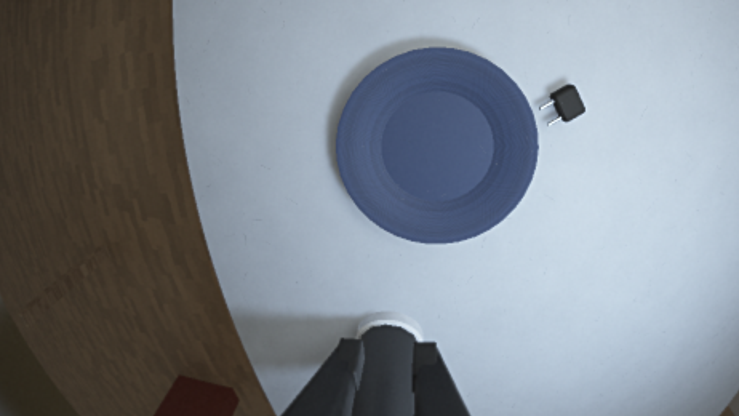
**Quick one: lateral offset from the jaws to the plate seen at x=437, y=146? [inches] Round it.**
right by 1

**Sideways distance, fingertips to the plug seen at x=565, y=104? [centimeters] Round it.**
right by 15

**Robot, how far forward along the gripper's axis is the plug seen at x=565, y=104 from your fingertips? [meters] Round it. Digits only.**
0.25

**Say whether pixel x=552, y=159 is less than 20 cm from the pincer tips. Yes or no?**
no

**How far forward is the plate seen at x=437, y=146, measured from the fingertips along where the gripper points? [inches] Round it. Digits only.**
10

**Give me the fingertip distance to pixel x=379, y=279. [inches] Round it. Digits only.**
12

